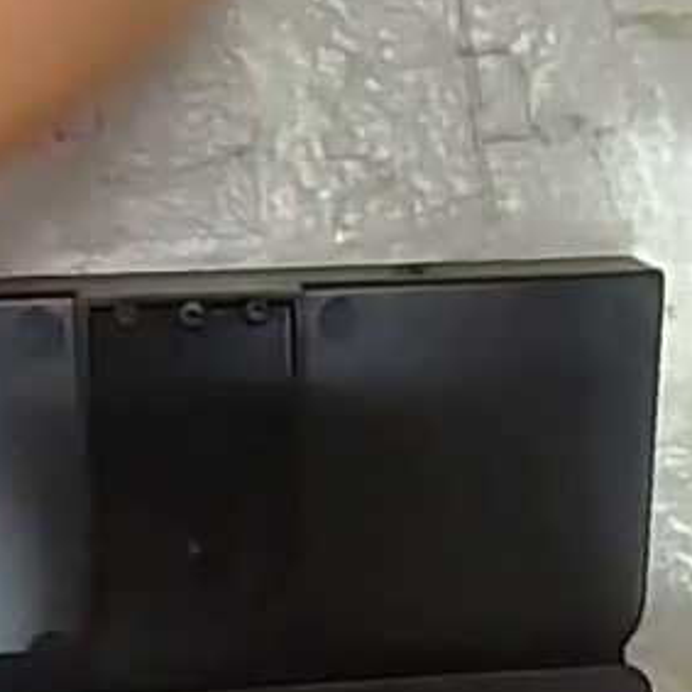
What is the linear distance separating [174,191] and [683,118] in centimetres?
9.8

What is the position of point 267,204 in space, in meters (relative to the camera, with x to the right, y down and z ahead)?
(-0.015, -0.026, 0.266)

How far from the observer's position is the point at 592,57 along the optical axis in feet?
0.905

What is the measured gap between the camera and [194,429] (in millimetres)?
247

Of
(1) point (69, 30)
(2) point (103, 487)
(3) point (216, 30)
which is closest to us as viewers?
(1) point (69, 30)

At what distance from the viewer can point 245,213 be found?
0.873 ft

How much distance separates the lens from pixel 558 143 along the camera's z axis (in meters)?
0.276

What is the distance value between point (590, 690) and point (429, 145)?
10.3cm

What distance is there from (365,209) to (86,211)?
5.2 centimetres

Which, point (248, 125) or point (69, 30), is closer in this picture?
point (69, 30)

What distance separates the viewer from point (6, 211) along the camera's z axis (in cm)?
25.9

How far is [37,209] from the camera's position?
0.260 metres

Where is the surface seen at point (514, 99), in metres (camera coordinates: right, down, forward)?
(0.032, -0.047, 0.274)

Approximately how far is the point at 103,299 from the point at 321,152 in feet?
0.177

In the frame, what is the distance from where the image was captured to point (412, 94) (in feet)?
0.889

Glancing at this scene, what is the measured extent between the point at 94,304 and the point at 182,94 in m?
0.050

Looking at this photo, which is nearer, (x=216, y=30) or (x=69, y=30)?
(x=69, y=30)

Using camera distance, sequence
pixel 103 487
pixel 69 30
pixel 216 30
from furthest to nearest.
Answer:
pixel 216 30 → pixel 103 487 → pixel 69 30

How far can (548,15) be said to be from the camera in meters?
0.274

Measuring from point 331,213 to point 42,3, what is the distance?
0.098m

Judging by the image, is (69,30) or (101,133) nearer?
(69,30)

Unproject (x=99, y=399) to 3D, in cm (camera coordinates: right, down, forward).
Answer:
(-4.1, 0.9, 23.9)

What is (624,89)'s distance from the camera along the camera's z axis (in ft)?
0.908
